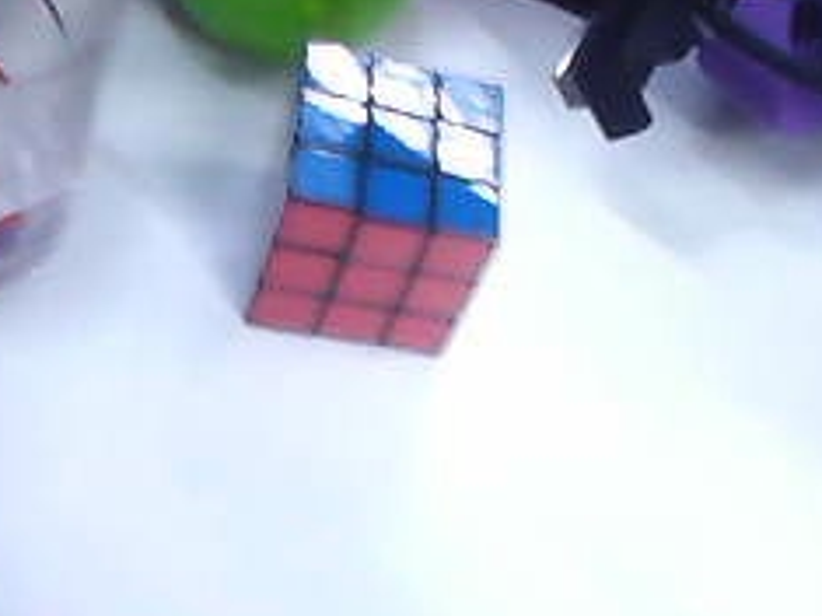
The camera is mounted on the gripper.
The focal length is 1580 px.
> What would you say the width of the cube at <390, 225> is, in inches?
2
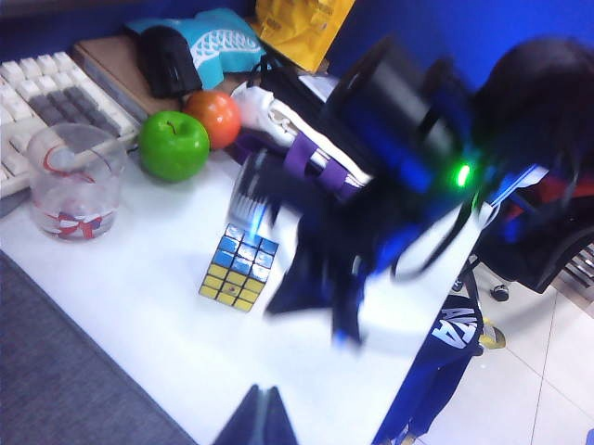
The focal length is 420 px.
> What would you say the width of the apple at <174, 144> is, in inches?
3
